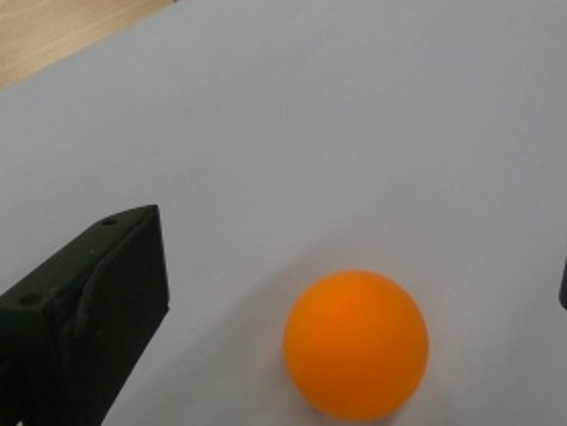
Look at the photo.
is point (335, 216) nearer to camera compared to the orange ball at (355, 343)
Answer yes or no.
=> no
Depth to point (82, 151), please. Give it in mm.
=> Close to 179 millimeters.
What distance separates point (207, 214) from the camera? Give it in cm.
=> About 16.5 centimeters.
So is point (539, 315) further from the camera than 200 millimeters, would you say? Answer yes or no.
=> no
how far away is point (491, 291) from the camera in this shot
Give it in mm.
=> Estimated at 151 millimeters.
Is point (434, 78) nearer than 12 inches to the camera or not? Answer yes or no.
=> yes
